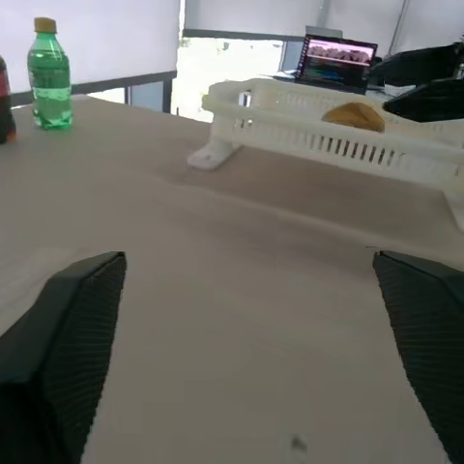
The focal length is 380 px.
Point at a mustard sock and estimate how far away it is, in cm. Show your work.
Pixel: (353, 115)
Endpoints: (330, 109), (384, 120)
Size in the image = √((384 − 330)² + (120 − 109)²) = 55 px
Physical size ≈ 6.7 cm
Distance = focal length × physical size / size in the image = 380 × 6.7 / 55 = 46.3 cm
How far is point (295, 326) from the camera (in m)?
0.260
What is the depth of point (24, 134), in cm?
55.0
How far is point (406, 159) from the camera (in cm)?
38.5
